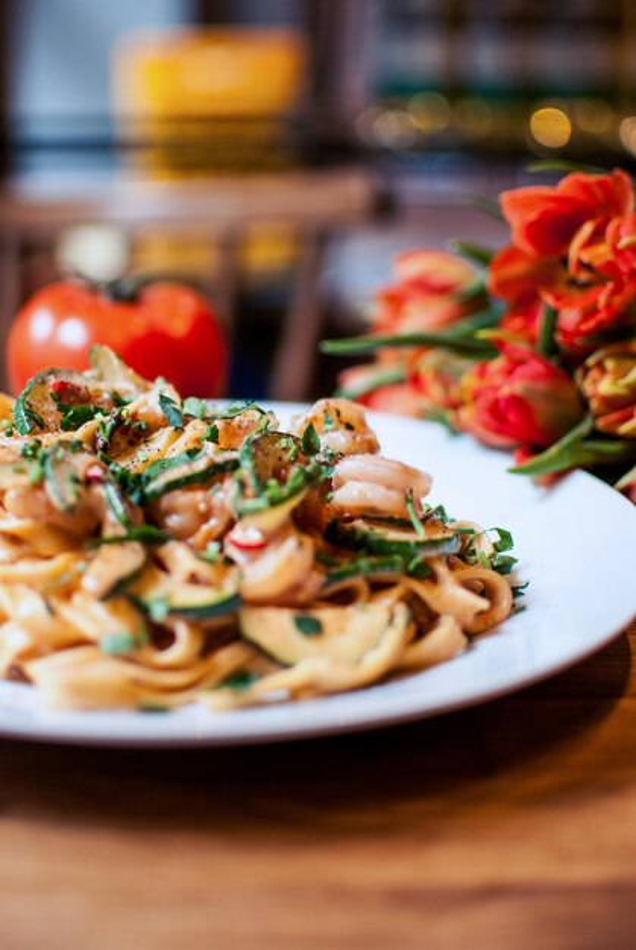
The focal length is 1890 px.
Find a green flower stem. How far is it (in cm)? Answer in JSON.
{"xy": [409, 340], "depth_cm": 86.9}
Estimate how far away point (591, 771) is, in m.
0.593
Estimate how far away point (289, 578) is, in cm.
61.2
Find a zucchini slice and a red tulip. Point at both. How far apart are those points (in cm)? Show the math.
Zucchini slice: at (390, 539), depth ≈ 64.8 cm
Red tulip: at (518, 401), depth ≈ 78.9 cm
Difference across the image ≈ 7.9 cm
Depth difference = 78.9 − 64.8 = 14.1 cm
Straight-line distance = √(difference across the image² + depth difference²) = √(7.9² + 14.1²) = 16.2 cm
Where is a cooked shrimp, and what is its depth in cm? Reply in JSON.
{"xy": [377, 486], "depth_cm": 67.1}
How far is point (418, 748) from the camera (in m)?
0.600
